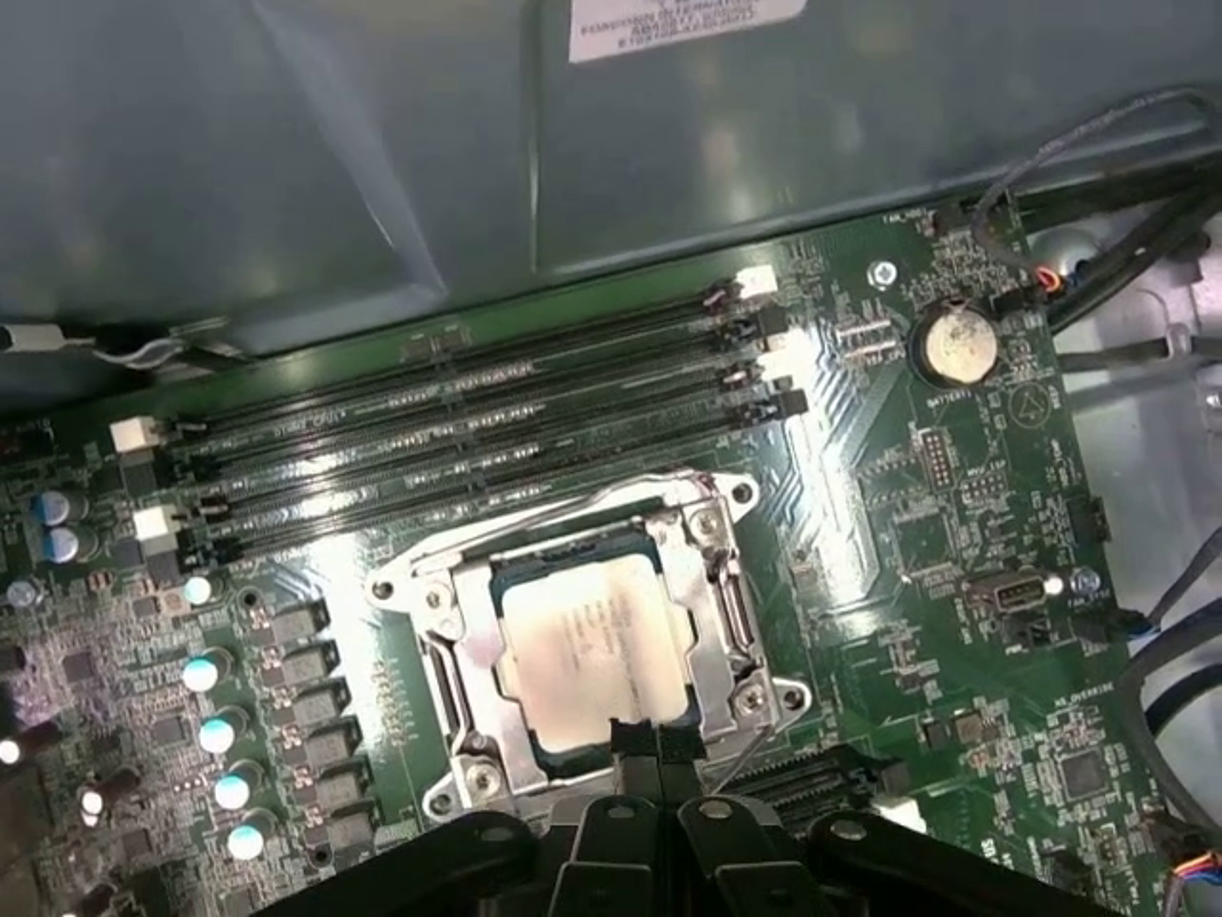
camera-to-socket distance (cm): 18.9
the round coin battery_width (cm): 2.4
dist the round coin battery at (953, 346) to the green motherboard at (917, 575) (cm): 6.3
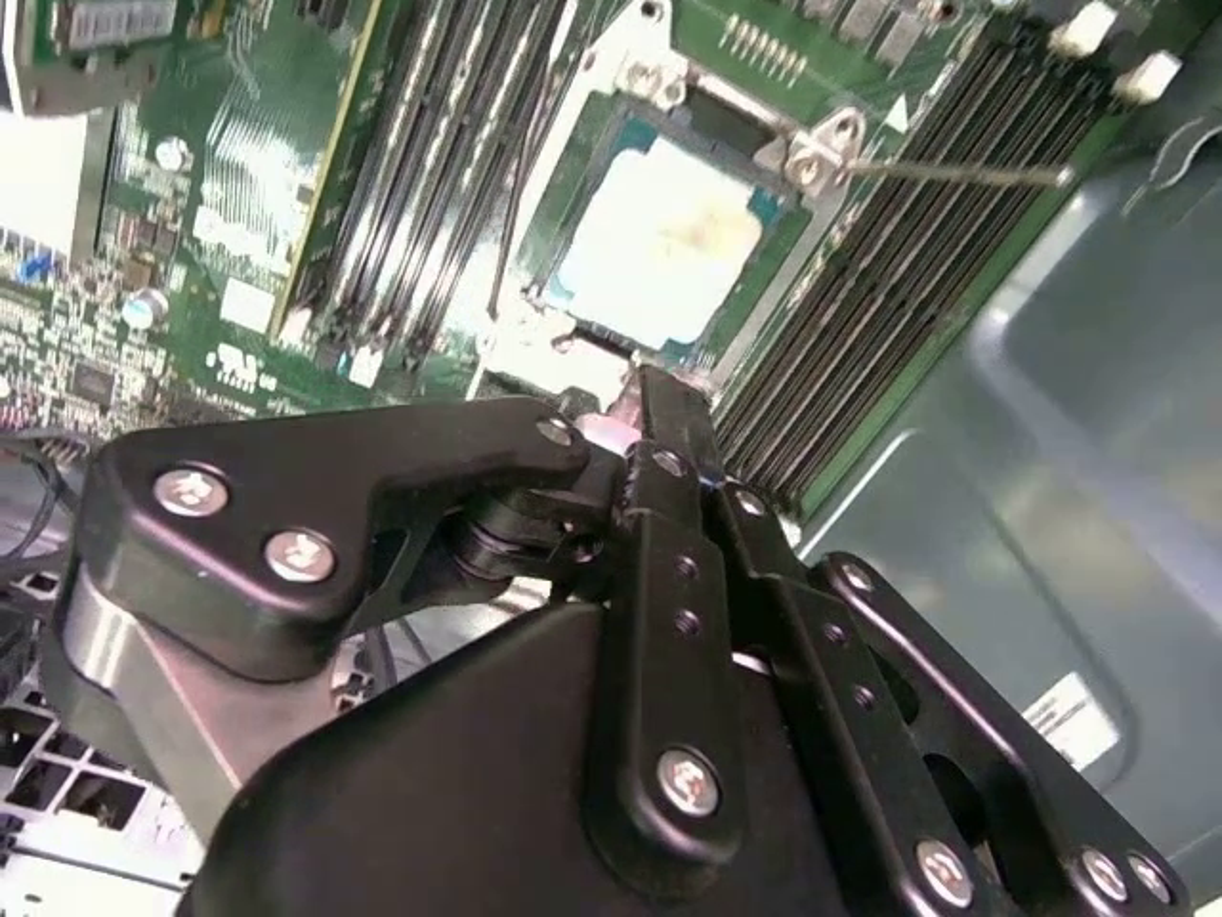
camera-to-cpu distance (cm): 19.9
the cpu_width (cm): 4.4
